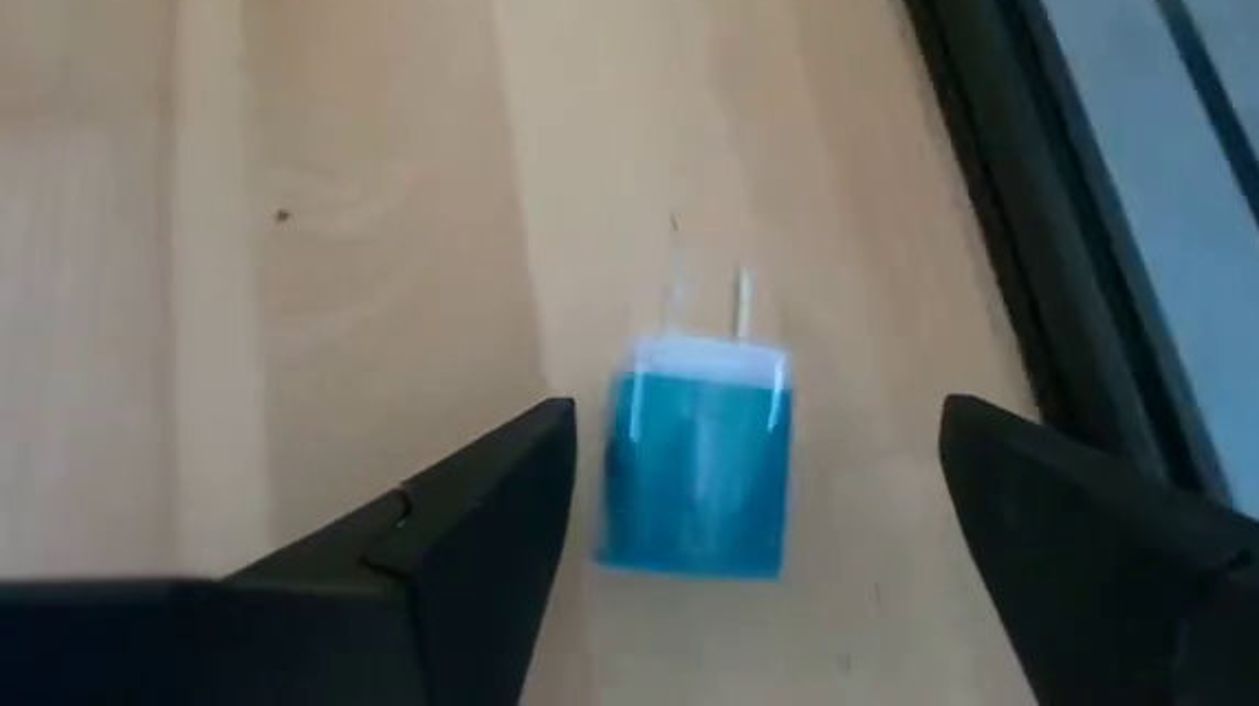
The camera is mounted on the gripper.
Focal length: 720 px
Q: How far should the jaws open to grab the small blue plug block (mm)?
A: 28
